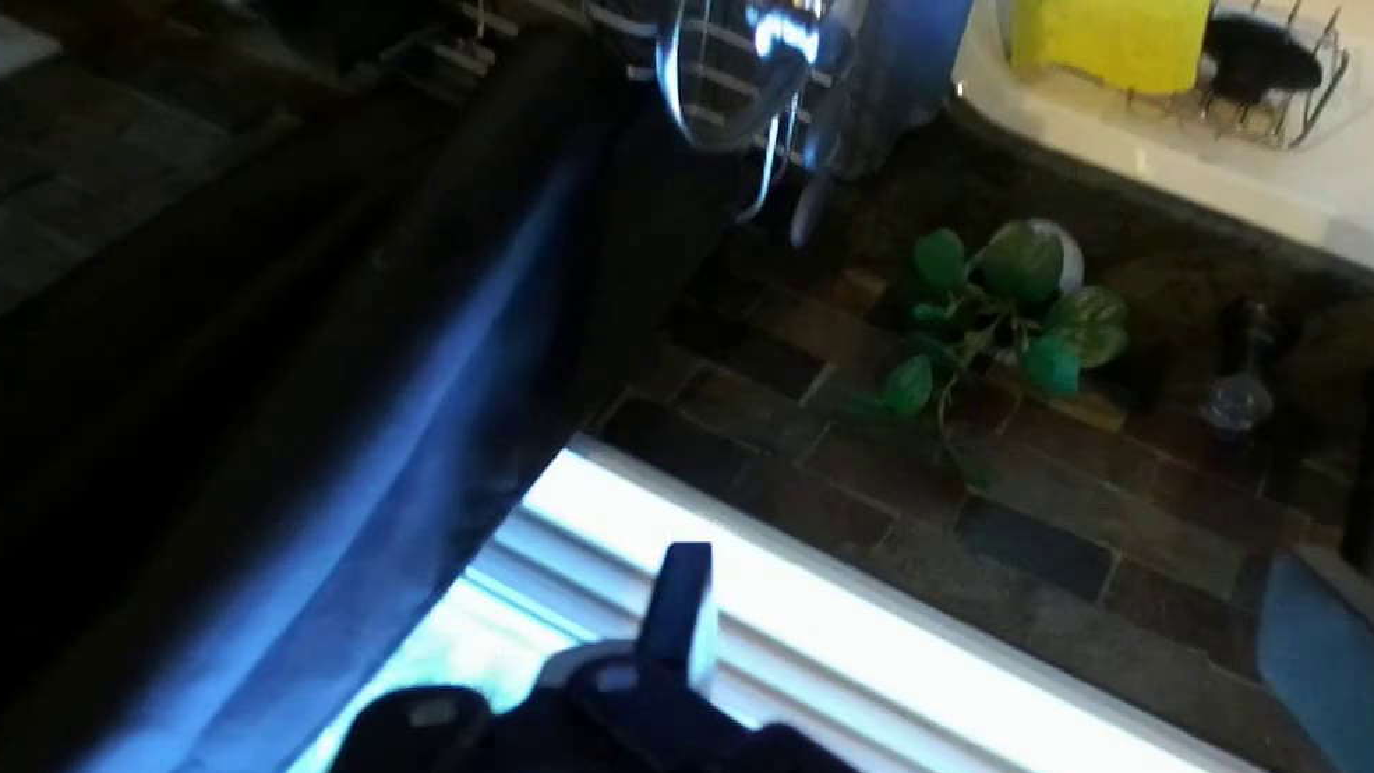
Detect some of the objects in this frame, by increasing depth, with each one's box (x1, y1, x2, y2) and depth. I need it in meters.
clear glass: [1201, 373, 1274, 434], 0.609 m
green potted plant: [852, 220, 1128, 487], 0.626 m

